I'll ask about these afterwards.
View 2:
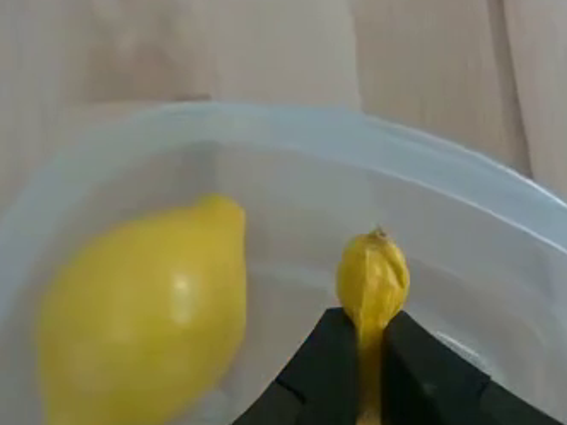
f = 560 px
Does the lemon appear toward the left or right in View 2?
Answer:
Left.
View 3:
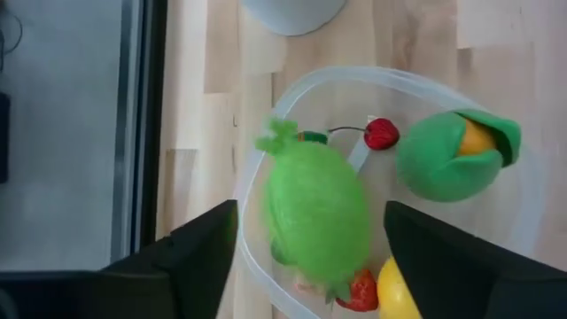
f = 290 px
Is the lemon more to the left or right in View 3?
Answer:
Right.
